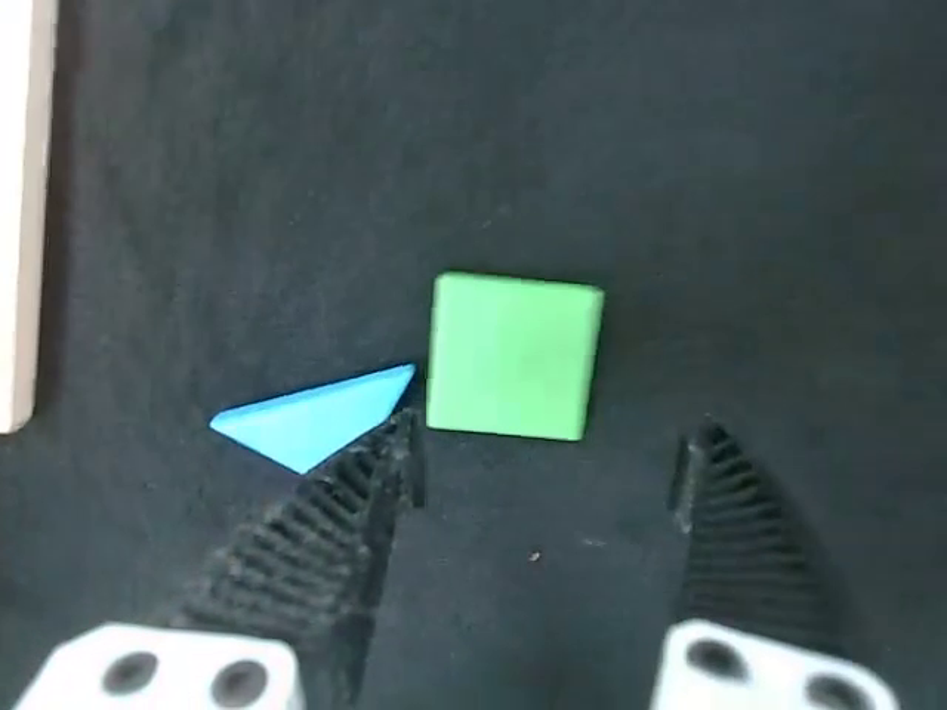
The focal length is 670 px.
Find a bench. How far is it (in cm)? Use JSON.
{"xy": [740, 148], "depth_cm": 14.7}
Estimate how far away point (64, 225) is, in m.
0.15
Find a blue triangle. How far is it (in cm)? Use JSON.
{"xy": [314, 416], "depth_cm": 15.4}
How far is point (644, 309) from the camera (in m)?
0.15
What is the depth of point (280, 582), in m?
0.09
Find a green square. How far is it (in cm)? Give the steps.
Pixel: (517, 357)
Edges: (430, 349), (593, 364)
Apparent size = sqrt((593 - 430)^2 + (364 - 349)^2) = 164 px
True size ≈ 3.7 cm
Distance from the camera = focal length * true size / apparent size = 670 * 3.7 / 164 = 15.1 cm
